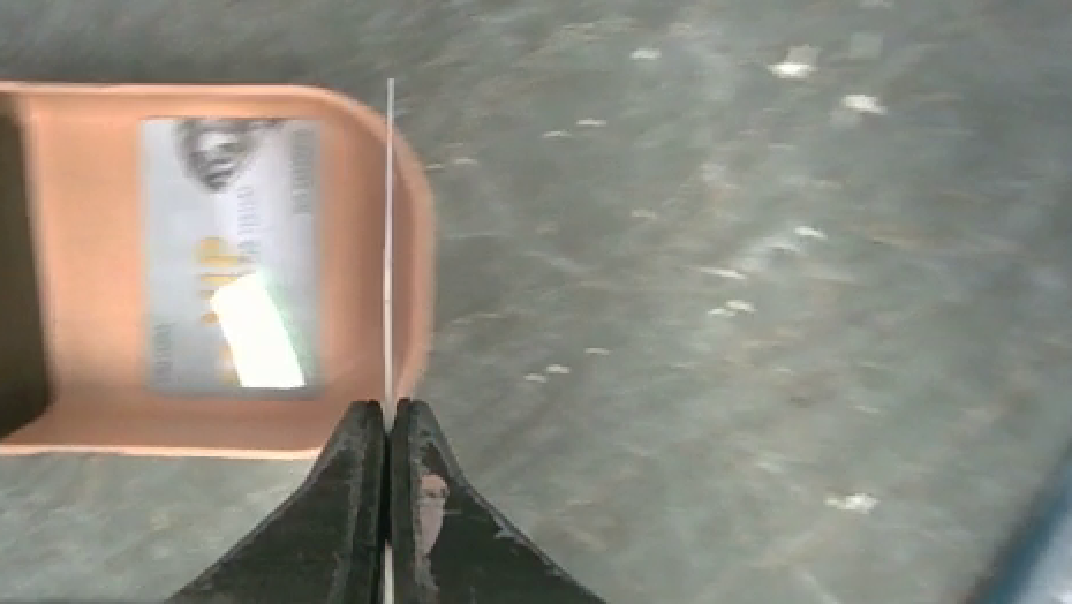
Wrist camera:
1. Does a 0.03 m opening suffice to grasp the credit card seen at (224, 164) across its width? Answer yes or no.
No.
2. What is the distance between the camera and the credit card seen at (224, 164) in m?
0.299 m.
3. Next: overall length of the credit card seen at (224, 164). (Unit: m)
0.084 m.
